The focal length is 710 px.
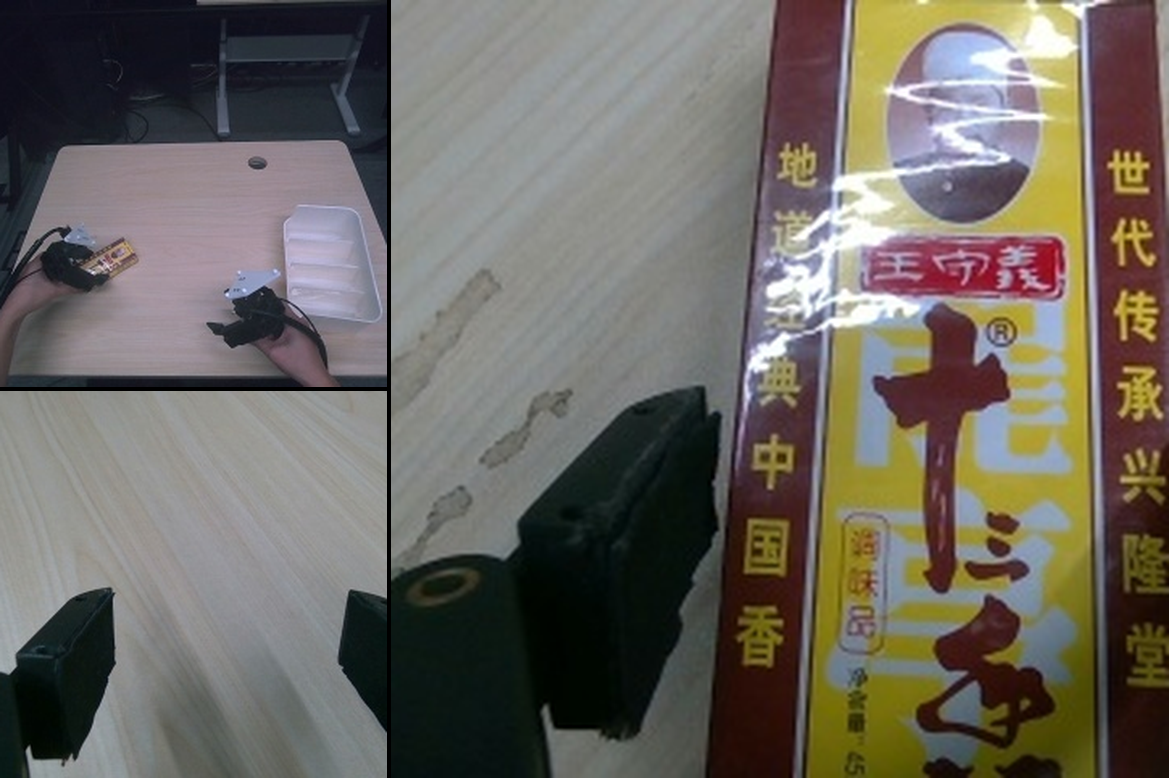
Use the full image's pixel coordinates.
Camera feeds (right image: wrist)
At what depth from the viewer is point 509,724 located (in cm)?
5.0

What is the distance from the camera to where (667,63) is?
14.2 centimetres

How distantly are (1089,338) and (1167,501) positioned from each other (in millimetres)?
25

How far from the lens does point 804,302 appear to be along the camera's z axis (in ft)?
0.321

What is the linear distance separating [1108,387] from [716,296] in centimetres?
7.0

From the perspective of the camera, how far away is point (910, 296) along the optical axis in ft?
0.312

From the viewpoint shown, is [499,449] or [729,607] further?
[499,449]

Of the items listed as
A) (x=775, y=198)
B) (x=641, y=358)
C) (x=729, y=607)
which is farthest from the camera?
(x=641, y=358)

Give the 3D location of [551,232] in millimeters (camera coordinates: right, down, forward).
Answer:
(-42, -29, 138)

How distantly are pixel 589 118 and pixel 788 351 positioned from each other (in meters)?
0.076

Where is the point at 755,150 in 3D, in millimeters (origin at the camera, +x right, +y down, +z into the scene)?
(-4, -45, 134)

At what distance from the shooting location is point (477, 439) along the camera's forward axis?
0.431 ft

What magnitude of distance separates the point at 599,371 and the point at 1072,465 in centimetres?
8.3

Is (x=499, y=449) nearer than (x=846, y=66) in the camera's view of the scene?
No

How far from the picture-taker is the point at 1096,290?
91mm

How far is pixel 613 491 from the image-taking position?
2.79 inches

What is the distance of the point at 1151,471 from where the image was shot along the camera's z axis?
0.076 m

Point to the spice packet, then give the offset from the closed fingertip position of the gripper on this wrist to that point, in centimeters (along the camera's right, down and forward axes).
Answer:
(956, 403), offset (-0.3, -0.6, -2.0)
